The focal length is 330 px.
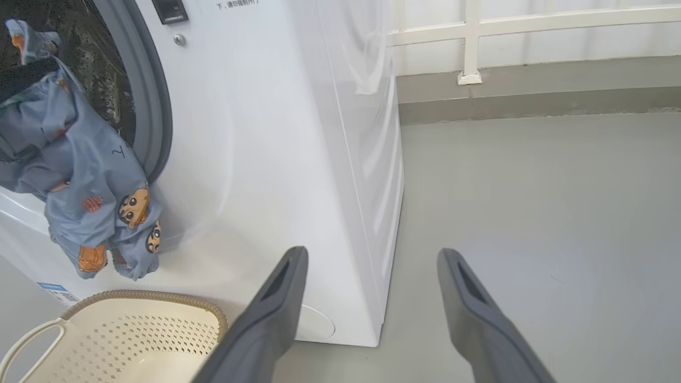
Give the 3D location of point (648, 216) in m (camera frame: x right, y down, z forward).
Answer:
(0.564, 0.045, 0.543)

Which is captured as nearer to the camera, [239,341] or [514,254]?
[239,341]

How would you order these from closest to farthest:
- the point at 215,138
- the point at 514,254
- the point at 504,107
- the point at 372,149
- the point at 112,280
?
the point at 215,138 < the point at 372,149 < the point at 112,280 < the point at 514,254 < the point at 504,107

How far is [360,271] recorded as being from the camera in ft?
1.170

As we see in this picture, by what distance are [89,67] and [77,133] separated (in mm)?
409

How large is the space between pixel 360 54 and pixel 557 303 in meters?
0.455

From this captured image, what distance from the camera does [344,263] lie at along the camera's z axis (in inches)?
13.42

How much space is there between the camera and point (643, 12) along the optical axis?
29.80 inches

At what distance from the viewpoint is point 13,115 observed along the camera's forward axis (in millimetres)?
288

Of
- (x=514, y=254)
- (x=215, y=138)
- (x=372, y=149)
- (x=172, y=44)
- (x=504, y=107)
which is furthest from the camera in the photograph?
(x=504, y=107)

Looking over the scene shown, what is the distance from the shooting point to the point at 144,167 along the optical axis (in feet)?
1.121

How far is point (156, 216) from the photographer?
1.171 ft

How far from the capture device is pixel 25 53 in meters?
0.288

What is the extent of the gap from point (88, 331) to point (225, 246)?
12.75 inches

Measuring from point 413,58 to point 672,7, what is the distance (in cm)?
67.1

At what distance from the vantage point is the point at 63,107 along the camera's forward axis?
0.299m

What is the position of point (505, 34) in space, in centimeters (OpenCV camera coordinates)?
(48.7, -46.4, 93.2)

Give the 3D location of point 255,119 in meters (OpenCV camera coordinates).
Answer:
(-0.064, -0.054, 0.255)

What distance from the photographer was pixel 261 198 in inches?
12.09

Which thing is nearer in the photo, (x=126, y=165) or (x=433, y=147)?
(x=126, y=165)

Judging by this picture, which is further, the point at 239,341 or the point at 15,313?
the point at 15,313

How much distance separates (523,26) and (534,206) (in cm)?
52.8

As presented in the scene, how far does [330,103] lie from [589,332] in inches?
18.63
